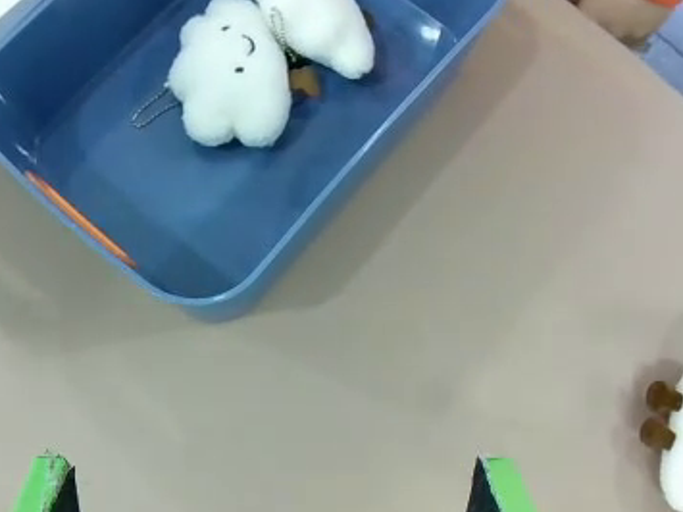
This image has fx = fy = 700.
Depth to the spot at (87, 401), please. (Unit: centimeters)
Approximately 39.0 cm.
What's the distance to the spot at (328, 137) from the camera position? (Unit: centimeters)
The depth is 43.7 cm.
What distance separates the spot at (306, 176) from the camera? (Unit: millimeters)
Roughly 428 mm from the viewpoint.
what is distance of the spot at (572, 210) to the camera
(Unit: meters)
Around 0.448 m.
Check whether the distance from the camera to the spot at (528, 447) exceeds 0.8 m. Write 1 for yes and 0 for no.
0
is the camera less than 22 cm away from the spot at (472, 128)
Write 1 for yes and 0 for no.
0
